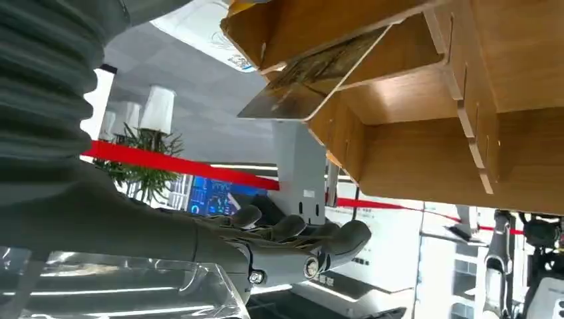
depth at point 464,218 - 2.909 metres
closer to camera (point 386,274 vs point 296,173) - point 296,173
point 511,199 camera depth - 0.170 metres
true distance point 386,274 to point 306,174 - 4.244 metres
range to point 512,47 - 0.146 metres
farther target (point 306,174, point 327,42) - point 306,174
measured distance point 327,42 to point 511,199 - 0.144 metres
